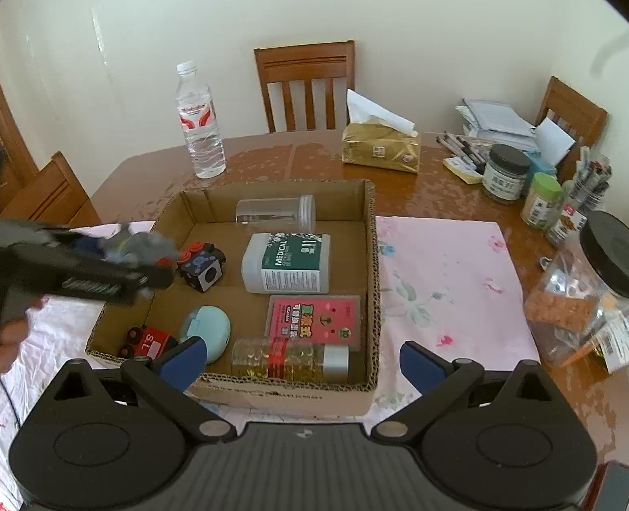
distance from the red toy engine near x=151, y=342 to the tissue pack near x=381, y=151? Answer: 423 mm
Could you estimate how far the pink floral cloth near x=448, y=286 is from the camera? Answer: 313 mm
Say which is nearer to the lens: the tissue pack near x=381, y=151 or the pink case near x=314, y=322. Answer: the pink case
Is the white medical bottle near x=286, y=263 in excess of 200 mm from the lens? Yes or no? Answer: yes
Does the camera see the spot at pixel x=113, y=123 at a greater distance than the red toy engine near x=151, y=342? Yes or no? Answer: yes
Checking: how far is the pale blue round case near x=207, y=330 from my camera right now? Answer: 258 mm
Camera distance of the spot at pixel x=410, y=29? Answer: 876 mm
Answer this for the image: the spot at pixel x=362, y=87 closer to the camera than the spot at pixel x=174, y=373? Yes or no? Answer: no
